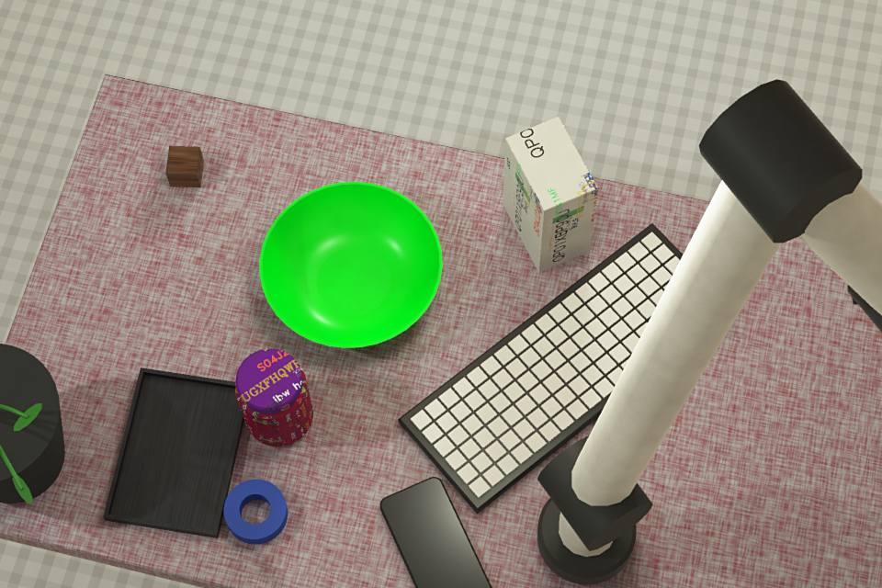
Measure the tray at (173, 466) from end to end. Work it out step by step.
True size ≈ 17.0 cm
Edge pixels: (160, 528), (194, 376)
Size in pixels = √((194 - 160)² + (528 - 376)²) = 156 px
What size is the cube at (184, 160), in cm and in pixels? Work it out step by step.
True size ≈ 4.6 cm
Edge pixels: (182, 187), (186, 146)
Size in pixels = √((186 - 182)² + (187 - 146)²) = 41 px
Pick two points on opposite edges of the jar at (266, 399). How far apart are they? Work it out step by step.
True size ≈ 6.9 cm
Edge pixels: (241, 408), (306, 386)
Size in pixels = √((306 - 241)² + (408 - 386)²) = 69 px
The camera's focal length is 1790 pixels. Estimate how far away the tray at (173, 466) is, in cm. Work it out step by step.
Depth = focal length × true size / size in pixels = 1790 × 17.0 / 156 = 195.1 cm
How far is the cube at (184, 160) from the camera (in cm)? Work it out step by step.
Depth = focal length × true size / size in pixels = 1790 × 4.6 / 41 = 200.8 cm
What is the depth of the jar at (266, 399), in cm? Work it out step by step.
Depth = focal length × true size / size in pixels = 1790 × 6.9 / 69 = 179.0 cm
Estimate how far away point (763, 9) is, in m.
2.805
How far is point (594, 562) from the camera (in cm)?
178.8
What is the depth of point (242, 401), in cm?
180.0
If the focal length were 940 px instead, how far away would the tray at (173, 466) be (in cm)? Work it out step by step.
Depth = focal length × true size / size in pixels = 940 × 17.0 / 156 = 102.4 cm
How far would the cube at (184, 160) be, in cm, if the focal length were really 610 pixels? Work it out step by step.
Depth = focal length × true size / size in pixels = 610 × 4.6 / 41 = 68.4 cm
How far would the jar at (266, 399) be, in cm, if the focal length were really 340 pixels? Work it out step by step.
Depth = focal length × true size / size in pixels = 340 × 6.9 / 69 = 34.0 cm
